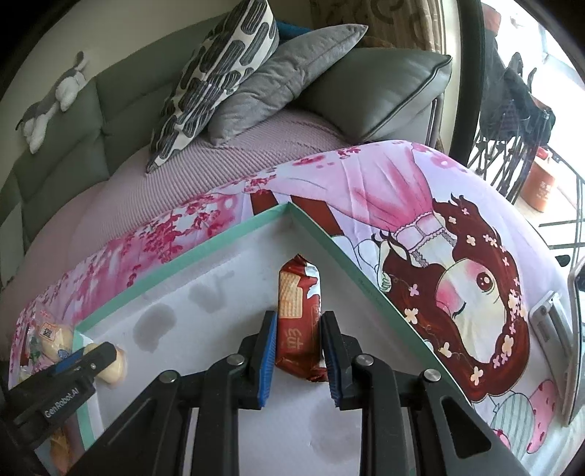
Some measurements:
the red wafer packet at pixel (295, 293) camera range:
11.2 centimetres.
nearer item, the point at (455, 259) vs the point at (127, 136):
The point at (455, 259).
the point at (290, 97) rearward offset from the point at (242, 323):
21.0 centimetres.
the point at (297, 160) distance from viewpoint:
31.5 centimetres.
